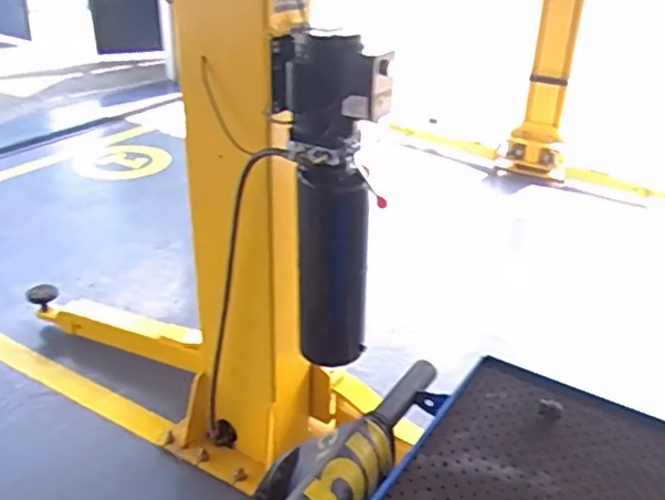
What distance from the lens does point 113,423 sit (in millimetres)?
2295

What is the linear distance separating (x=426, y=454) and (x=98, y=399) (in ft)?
6.135

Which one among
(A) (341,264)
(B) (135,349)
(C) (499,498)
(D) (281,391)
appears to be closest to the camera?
(C) (499,498)

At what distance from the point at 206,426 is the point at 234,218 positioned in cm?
77.1

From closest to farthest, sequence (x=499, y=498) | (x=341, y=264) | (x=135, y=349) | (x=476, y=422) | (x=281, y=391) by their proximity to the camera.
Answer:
1. (x=499, y=498)
2. (x=476, y=422)
3. (x=341, y=264)
4. (x=281, y=391)
5. (x=135, y=349)

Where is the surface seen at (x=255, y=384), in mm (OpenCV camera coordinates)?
(-235, 411, 2015)

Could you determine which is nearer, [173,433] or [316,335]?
[316,335]

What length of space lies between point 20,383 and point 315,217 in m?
1.428

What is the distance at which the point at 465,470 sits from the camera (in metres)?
0.761

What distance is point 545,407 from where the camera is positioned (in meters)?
0.842

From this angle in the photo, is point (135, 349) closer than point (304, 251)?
No

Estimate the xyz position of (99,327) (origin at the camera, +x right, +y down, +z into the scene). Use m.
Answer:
(-0.930, 0.312, 2.634)

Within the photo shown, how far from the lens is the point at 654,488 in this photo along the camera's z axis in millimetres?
747

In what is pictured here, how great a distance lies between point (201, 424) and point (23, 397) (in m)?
0.736

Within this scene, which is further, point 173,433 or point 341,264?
point 173,433

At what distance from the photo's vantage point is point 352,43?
1.464m

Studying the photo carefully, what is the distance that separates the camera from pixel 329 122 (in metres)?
1.525

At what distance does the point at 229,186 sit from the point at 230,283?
0.300 meters

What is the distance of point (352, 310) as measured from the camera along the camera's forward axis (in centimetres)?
172.4

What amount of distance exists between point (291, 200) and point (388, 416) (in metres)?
0.944

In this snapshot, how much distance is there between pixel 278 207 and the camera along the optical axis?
1751 mm

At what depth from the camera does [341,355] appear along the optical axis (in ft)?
5.762

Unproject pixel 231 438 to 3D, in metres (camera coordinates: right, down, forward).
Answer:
(-0.328, 0.611, 2.135)
